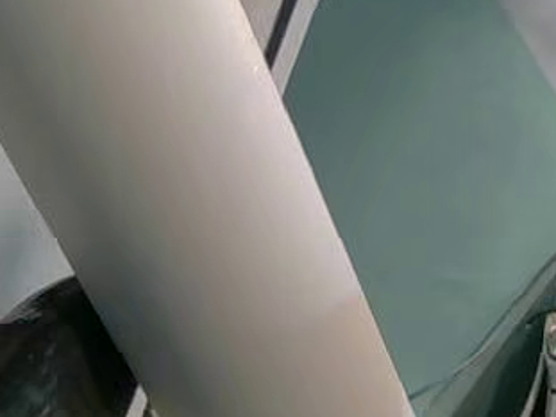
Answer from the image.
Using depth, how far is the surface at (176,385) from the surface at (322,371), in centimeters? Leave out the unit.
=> 1.7
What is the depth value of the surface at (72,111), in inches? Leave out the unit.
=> 2.8
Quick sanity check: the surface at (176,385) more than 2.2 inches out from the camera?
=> yes
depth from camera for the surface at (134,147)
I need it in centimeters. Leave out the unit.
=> 7.2
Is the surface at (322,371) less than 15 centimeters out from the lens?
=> yes
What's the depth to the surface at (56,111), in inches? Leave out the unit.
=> 2.8
